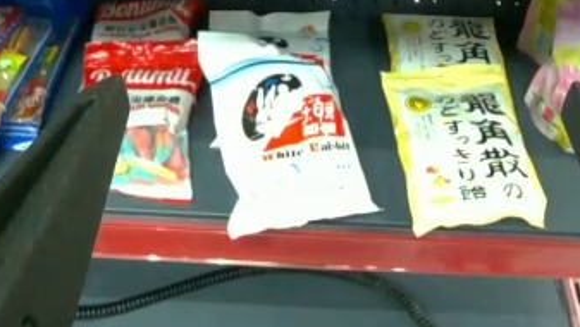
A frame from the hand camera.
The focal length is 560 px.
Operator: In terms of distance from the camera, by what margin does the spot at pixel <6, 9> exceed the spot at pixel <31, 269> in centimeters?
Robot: 50 cm.
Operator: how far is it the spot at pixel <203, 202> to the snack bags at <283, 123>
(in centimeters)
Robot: 9 cm.
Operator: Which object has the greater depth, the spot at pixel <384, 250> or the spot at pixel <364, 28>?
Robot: The spot at pixel <364, 28>.
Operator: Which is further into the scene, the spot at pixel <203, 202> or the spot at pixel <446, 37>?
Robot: The spot at pixel <446, 37>.
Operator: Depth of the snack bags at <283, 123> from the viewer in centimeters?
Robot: 48 cm.
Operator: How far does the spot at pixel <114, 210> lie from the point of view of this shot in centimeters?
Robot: 48 cm.
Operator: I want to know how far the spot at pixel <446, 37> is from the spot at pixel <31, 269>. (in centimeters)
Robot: 55 cm.
